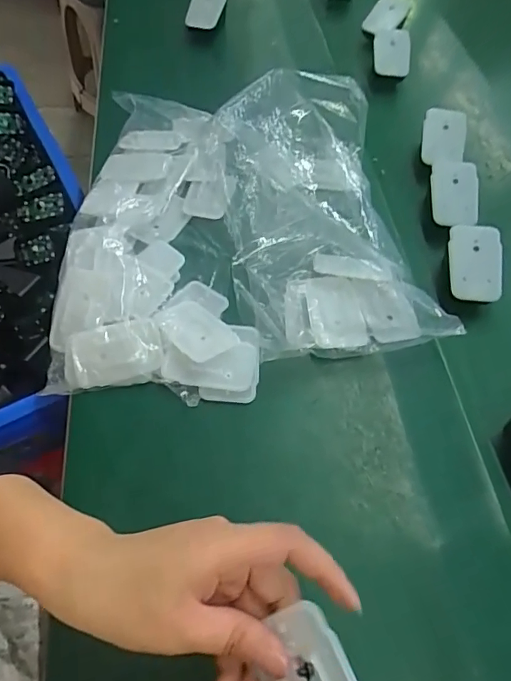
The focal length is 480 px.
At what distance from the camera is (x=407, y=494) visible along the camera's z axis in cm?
33.4

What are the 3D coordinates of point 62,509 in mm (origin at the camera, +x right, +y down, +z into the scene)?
(-108, 94, 268)

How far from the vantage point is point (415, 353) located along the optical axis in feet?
1.28

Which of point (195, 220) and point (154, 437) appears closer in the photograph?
point (154, 437)

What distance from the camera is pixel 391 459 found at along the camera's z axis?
0.34 m

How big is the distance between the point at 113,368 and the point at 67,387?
0.04 meters

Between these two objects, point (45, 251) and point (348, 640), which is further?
point (45, 251)

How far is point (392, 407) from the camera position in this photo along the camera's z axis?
1.201ft

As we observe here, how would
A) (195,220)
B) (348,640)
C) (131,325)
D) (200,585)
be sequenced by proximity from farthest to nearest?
1. (195,220)
2. (131,325)
3. (348,640)
4. (200,585)

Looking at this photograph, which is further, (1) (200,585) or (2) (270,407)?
(2) (270,407)

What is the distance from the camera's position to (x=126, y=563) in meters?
0.23

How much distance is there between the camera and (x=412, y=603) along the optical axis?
1.001 ft

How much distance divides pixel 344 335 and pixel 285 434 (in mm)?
88

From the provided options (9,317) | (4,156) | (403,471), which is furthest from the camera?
(4,156)

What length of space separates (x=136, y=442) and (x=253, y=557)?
15.8 cm

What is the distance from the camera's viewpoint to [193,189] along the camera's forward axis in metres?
0.48

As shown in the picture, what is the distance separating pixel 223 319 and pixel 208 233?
9.9cm

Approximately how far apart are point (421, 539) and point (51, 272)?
1.692ft

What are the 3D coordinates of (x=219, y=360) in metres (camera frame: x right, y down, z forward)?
(-0.027, 0.015, 0.366)

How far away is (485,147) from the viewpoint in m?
0.51

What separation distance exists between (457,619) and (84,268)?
0.37m

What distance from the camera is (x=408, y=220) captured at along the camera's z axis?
0.48 m

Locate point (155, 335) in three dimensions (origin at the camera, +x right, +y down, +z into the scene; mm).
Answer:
(-77, -4, 374)
